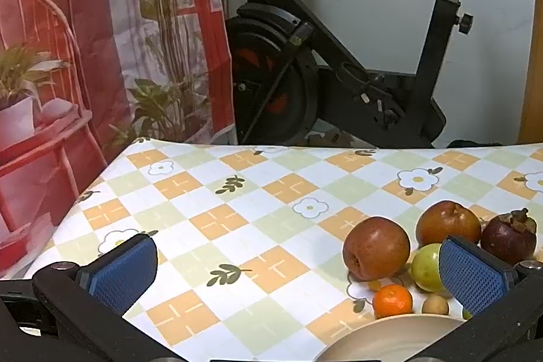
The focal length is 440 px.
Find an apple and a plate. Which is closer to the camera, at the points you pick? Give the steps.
Apple: at (376, 247), depth ≈ 38.9 cm
Plate: at (388, 338), depth ≈ 33.4 cm
Compare the depths: 33.4 < 38.9
Closer: plate
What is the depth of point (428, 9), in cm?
133.4
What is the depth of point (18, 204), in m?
0.803
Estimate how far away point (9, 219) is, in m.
0.788
